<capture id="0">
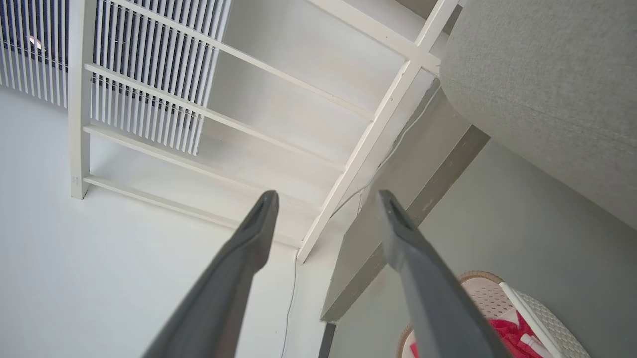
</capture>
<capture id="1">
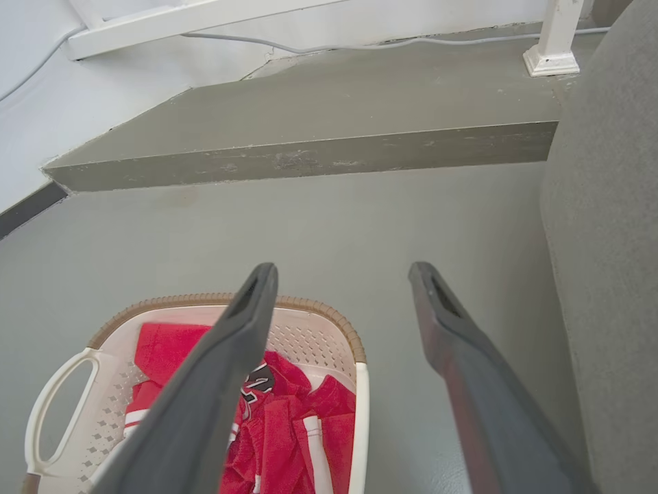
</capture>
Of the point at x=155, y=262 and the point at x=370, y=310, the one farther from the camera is the point at x=155, y=262.
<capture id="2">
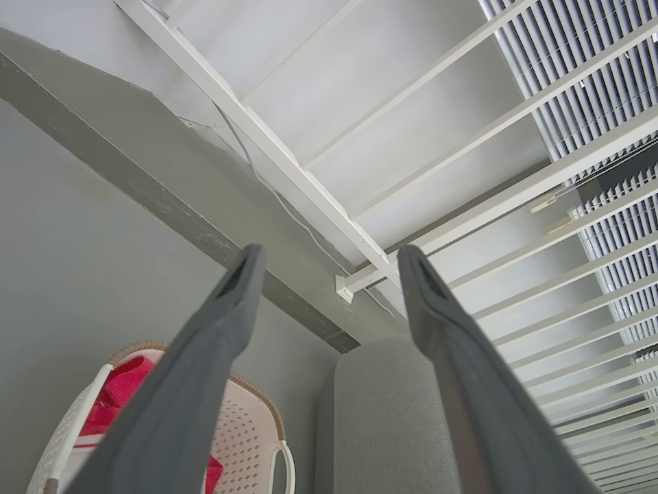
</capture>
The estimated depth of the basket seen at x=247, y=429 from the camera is 0.52 meters.
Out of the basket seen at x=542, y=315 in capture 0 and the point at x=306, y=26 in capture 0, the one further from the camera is the point at x=306, y=26 in capture 0.
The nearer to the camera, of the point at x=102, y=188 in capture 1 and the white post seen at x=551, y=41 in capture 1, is the white post seen at x=551, y=41 in capture 1.
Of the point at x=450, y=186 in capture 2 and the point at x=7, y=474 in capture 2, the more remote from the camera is the point at x=450, y=186 in capture 2.
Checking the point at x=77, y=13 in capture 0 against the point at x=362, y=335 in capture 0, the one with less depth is the point at x=77, y=13 in capture 0.
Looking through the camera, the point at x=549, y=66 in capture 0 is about 0.20 meters away.
